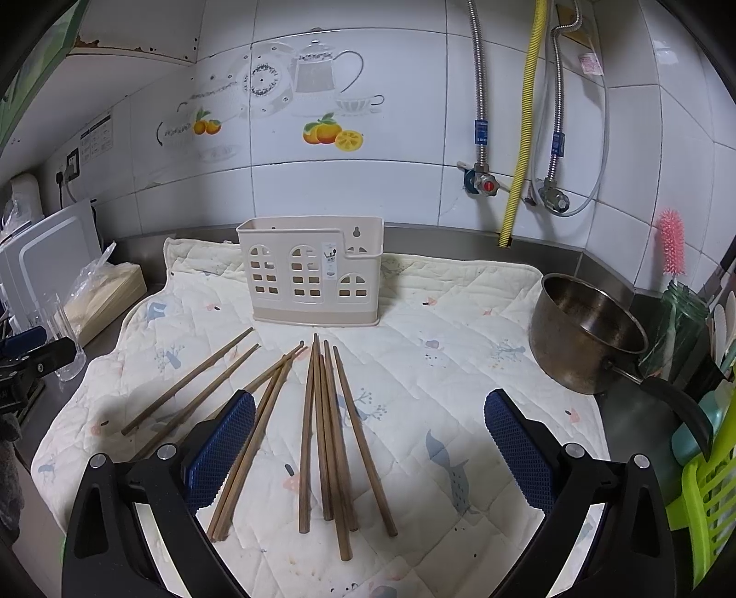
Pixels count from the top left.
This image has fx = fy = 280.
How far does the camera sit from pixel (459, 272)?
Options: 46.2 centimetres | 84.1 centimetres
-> 46.2 centimetres
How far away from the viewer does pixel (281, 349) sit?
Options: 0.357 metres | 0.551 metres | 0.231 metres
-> 0.357 metres
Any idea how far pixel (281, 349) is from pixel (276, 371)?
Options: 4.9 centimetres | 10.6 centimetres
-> 4.9 centimetres
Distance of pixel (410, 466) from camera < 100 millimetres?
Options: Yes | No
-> No
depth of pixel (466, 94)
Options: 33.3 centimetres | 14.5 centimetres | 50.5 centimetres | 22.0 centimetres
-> 33.3 centimetres
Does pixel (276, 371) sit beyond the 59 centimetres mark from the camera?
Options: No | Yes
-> No
